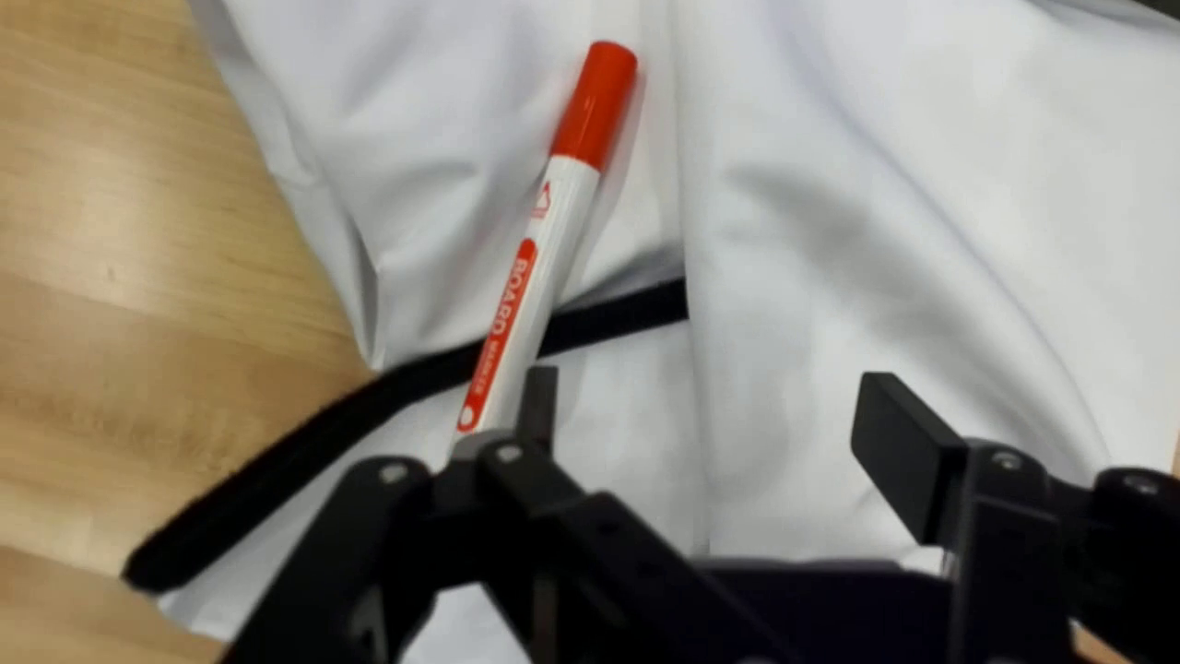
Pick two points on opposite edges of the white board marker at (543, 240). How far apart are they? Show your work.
Physical size ≈ 1.7 cm
Edges: (524, 234), (577, 253)
Apparent size = √((577 - 524)² + (253 - 234)²) = 56 px
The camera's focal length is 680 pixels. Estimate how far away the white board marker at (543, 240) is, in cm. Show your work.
Distance = focal length · physical size / apparent size = 680 · 1.7 / 56 = 20.6 cm
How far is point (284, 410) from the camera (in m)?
0.247
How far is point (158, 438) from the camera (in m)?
0.252
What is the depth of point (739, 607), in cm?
7.6
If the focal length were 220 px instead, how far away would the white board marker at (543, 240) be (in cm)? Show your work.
Distance = focal length · physical size / apparent size = 220 · 1.7 / 56 = 6.7 cm
